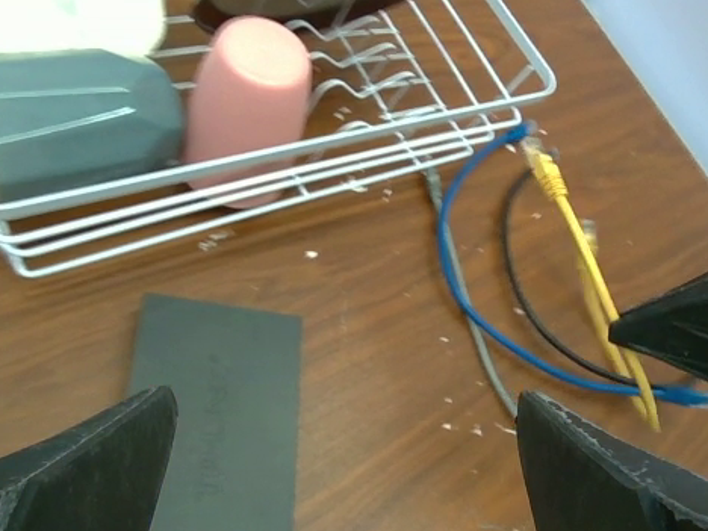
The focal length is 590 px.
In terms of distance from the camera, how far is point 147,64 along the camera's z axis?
354 millimetres

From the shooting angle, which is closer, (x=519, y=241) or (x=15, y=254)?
(x=15, y=254)

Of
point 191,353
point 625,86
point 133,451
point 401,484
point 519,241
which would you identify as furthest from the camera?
point 625,86

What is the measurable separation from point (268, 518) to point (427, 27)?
46.3cm

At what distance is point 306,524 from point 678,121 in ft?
2.30

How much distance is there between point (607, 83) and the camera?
0.70 m

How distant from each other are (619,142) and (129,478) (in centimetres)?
66.0

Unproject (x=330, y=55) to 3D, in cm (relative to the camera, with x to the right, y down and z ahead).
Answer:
(-2.0, -18.3, 52.8)

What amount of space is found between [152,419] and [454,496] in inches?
12.24

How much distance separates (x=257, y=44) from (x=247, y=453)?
0.23 metres

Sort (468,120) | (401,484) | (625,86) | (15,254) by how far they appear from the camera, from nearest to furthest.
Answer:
(15,254) < (401,484) < (468,120) < (625,86)

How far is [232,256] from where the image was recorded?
0.42 metres

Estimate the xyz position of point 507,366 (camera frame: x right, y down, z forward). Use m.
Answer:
(0.122, 0.080, 0.459)

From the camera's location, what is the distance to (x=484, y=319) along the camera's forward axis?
1.550ft

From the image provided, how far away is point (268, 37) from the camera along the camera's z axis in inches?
13.51

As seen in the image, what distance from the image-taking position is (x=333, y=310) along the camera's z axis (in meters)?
0.43

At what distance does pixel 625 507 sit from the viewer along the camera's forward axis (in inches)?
3.19

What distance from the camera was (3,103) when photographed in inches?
11.89

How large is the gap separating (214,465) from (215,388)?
0.146 ft

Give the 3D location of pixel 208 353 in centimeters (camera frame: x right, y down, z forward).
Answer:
(-8.7, 5.3, 35.4)

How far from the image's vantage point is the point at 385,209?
1.598 feet

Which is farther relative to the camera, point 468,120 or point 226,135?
point 468,120

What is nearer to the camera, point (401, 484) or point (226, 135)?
point (226, 135)
